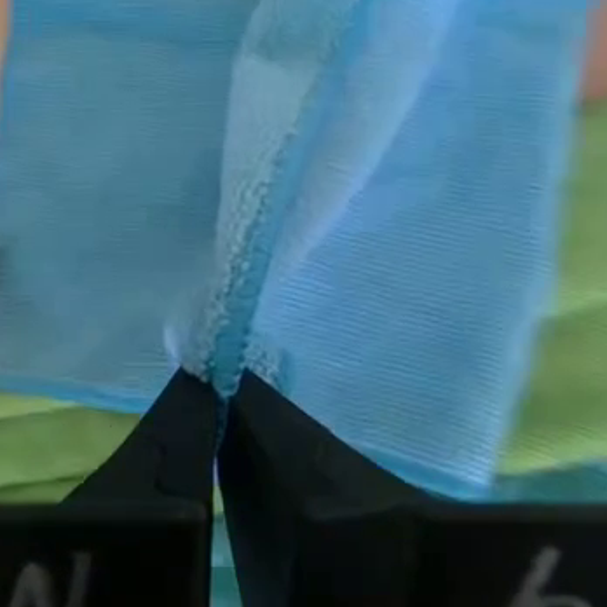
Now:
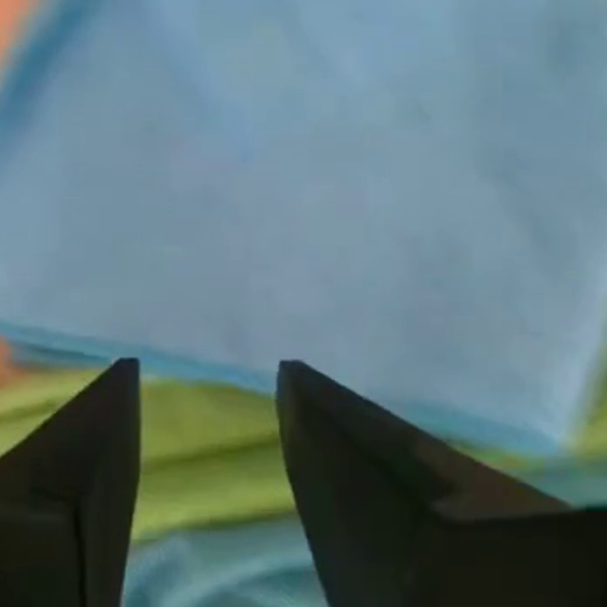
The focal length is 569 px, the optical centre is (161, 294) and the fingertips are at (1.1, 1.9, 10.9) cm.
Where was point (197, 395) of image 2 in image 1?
[104, 420]
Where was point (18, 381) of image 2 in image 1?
out of view
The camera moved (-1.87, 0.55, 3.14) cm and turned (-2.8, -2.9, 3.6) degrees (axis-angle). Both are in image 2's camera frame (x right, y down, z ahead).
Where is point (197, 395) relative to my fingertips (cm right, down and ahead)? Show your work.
Same point in image 1: (104, 420)
Lens distortion: small
With the camera's turn undone = (104, 420) rotated by (2.8, 2.9, -3.6) degrees = (140, 393)
Shift in x = 140 - 197 = -57 px
Pixels from centre = 140 - 161 = -21 px
Depth = (focal length * move right - pixels from centre * move ahead) / shift = (569 * (-1.87) - (-21) * 3.14) / (-57) = (-1064.03 - (-65.94)) / (-57) = -998.09 / (-57) = 17.5 cm
Right of the camera = (x - centre x) * depth / focal length = (197 - 161) * 17.5 / 569 = 1.1 cm
Down from the camera = (y - centre y) * depth / focal length = (395 - 294) * 17.5 / 569 = 3.1 cm
From the fingertips = (right, down, depth) - fingertips = (1.1, 3.1, 17.5) - (1.1, 1.9, 10.9) = (0.0, 1.2, 6.6) cm
Would closing now pinch that exact spot? no
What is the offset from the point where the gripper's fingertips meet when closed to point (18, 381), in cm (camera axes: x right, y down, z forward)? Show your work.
Same point in image 1: out of view, so can't triangulate
Estimated depth: about 20.2 cm
Right of the camera = (x - centre x) * depth / focal length = (18 - 161) * 20.2 / 569 = -5.1 cm
Down from the camera = (y - centre y) * depth / focal length = (381 - 294) * 20.2 / 569 = 3.1 cm
From the fingertips = (right, down, depth) - fingertips = (-5.1, 3.1, 20.2) - (1.1, 1.9, 10.9) = (-6.2, 1.2, 9.3) cm
Would closing now pinch that exact spot? no
